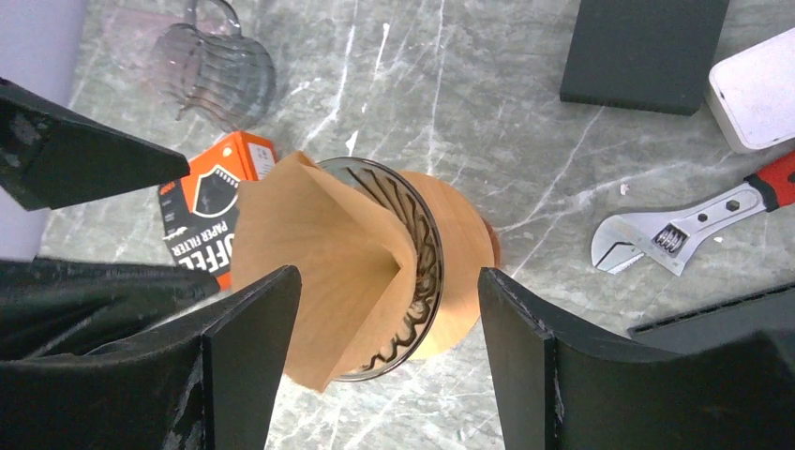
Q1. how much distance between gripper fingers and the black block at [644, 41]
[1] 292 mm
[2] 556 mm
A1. 1

